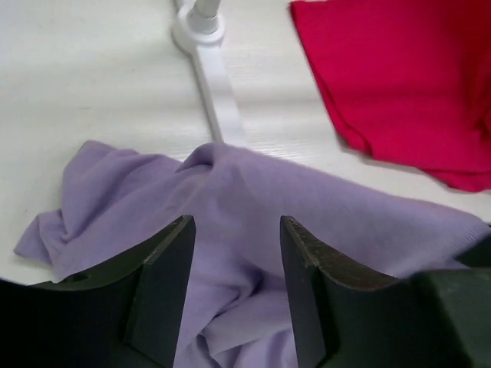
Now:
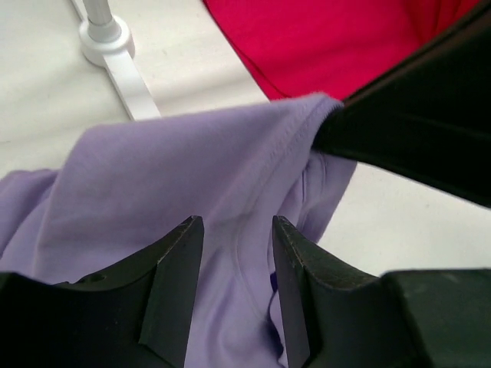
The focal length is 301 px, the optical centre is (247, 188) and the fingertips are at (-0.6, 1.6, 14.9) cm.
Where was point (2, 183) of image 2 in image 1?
[88, 155]
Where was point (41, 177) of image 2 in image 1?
[131, 159]
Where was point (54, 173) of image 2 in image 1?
[142, 158]
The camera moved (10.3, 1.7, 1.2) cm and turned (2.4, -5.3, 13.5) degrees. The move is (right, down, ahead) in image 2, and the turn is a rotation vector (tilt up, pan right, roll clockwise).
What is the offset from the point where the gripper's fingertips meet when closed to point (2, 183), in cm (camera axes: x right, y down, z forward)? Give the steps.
Match in image 1: (88, 155)
Lens distortion: small
Without the rotation = (88, 155) rotated by (-2.4, 5.3, -13.5) degrees = (120, 202)
Disparity in x = 120 − 2 = 118 px
Pixels from centre = 120 − 247 = -127 px
Depth = (focal length × move right − pixels from centre × move ahead) / disparity = (301 × 10.3 − (-127) × 1.2) / 118 = (3100.3 − (-152.4)) / 118 = 3252.7 / 118 = 27.6 cm
Right of the camera ≈ -22.8 cm
Down from the camera ≈ -0.4 cm
Offset = (right, down, depth) − fingertips = (-22.8, -0.4, 27.6) − (-0.6, 1.6, 14.9) = (-22.2, -2.0, 12.7) cm
Between the fingers? no
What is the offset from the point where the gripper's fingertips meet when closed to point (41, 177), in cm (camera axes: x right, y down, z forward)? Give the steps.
Match in image 1: (131, 159)
Lens distortion: small
Without the rotation = (131, 159) rotated by (-2.4, 5.3, -13.5) degrees = (160, 196)
Disparity in x = 160 − 41 = 119 px
Pixels from centre = 160 − 247 = -87 px
Depth = (focal length × move right − pixels from centre × move ahead) / disparity = (301 × 10.3 − (-87) × 1.2) / 119 = (3100.3 − (-104.4)) / 119 = 3204.7 / 119 = 26.9 cm
Right of the camera ≈ -18.7 cm
Down from the camera ≈ -1.0 cm
Offset = (right, down, depth) − fingertips = (-18.7, -1.0, 26.9) − (-0.6, 1.6, 14.9) = (-18.1, -2.6, 12.0) cm
Between the fingers? no
